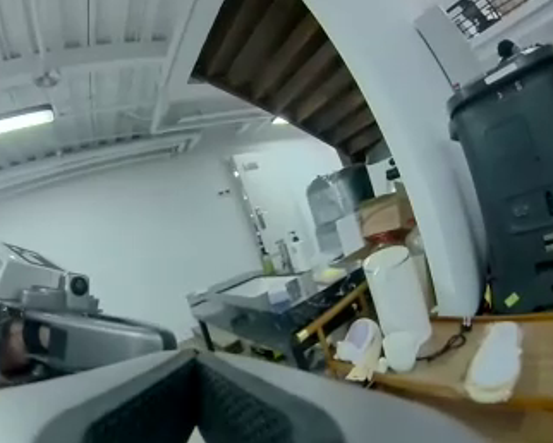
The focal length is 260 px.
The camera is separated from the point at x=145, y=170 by 3.2m.
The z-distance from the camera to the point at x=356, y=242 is 1.9m.
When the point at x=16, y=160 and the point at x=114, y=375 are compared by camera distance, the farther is the point at x=16, y=160.
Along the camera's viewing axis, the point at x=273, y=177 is 4.2m out.
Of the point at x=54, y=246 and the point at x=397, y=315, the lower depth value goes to the point at x=397, y=315.
